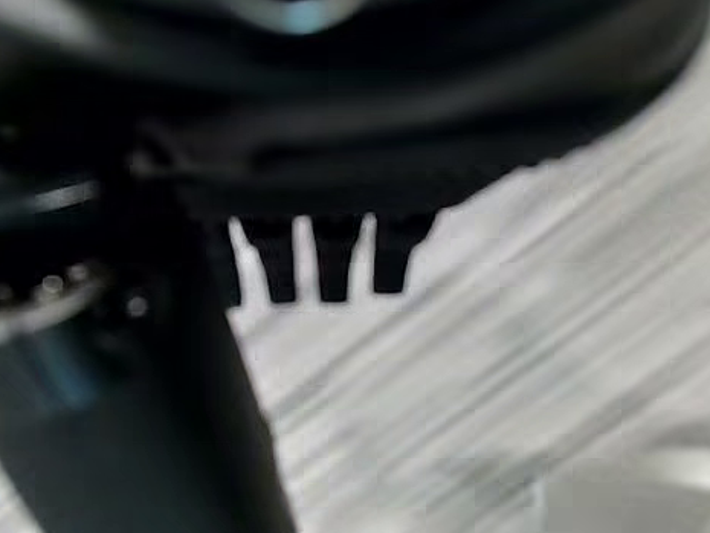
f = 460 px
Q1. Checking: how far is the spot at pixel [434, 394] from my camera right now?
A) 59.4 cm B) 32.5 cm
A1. A)

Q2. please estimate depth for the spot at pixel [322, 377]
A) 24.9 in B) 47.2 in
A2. A)

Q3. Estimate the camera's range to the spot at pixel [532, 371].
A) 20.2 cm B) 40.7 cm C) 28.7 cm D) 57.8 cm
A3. D)

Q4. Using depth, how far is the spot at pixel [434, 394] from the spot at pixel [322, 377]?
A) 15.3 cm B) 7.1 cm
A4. A)

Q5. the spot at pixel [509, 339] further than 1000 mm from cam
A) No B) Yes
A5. A)

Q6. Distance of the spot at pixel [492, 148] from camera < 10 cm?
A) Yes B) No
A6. A)

